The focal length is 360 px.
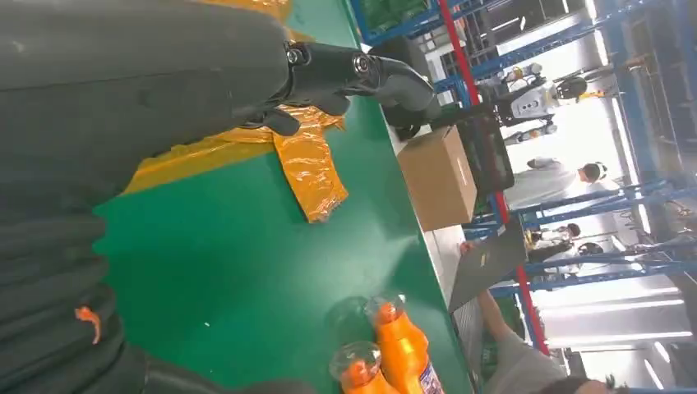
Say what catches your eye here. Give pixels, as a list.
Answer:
- sheet [308, 172]

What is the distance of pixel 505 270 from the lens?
0.94 meters

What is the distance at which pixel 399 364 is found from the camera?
1.690ft

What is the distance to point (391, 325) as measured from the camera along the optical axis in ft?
1.74

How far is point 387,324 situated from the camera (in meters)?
0.53

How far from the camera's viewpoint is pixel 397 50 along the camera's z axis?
881 millimetres
